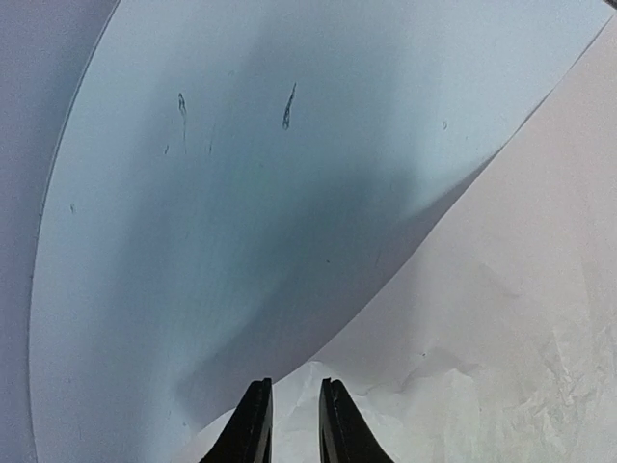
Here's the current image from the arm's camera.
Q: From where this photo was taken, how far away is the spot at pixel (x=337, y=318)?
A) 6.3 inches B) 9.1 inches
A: A
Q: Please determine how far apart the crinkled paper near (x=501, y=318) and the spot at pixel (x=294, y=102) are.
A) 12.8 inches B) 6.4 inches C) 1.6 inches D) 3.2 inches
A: B
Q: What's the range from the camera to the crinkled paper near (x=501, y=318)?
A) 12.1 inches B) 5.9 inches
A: B
